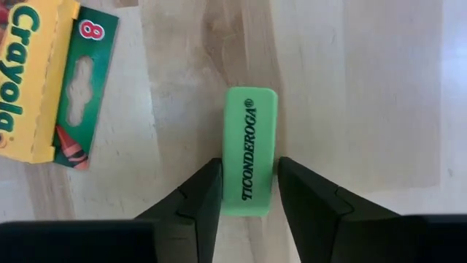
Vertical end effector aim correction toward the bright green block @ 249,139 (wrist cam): Up
